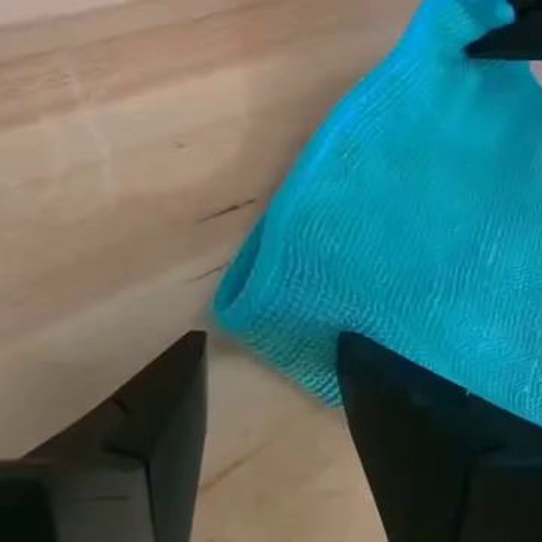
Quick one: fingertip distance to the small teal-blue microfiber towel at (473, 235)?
I'd put it at 7.0 cm.
